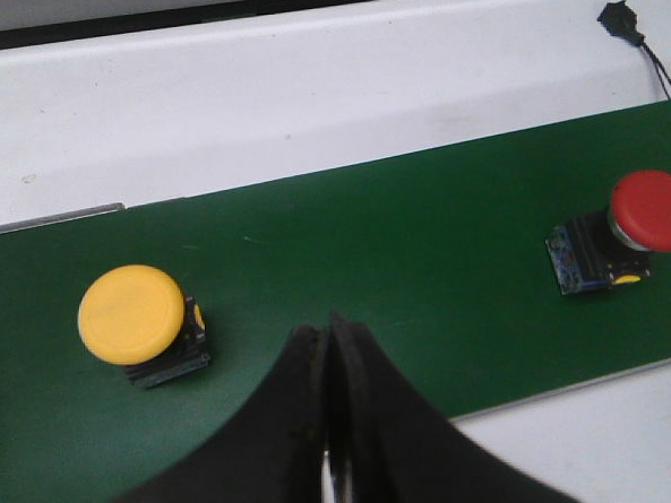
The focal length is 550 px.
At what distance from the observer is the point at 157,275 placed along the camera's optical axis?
23.2cm

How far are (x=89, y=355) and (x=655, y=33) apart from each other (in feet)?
1.62

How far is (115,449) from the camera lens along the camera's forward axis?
0.855ft

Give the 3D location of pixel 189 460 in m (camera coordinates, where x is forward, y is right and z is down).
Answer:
(0.066, -0.017, 0.025)

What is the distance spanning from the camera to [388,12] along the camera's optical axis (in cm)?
46.0

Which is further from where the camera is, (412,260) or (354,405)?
(412,260)

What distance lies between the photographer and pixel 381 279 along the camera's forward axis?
299mm

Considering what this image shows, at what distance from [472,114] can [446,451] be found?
39.1cm

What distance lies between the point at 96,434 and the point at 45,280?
83 millimetres

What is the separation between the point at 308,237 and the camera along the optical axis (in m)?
0.30

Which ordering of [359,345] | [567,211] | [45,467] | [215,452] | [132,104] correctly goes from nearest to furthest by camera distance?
[215,452] < [359,345] < [45,467] < [567,211] < [132,104]

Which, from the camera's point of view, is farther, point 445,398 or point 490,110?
point 490,110

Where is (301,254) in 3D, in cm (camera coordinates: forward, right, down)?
(30.1, -1.8, 0.2)

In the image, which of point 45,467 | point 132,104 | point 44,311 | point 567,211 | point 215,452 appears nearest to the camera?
point 215,452

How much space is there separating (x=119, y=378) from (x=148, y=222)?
0.08 m

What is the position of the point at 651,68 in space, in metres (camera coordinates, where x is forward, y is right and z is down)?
(0.454, 0.256, -0.149)

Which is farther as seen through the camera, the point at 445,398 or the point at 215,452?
the point at 445,398

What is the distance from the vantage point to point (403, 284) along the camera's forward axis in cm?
29.9

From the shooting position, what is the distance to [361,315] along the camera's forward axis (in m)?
0.29

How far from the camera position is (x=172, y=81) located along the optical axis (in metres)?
0.42

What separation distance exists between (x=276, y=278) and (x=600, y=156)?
207 mm

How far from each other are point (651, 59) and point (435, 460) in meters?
0.50

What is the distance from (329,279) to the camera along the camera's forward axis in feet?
0.97
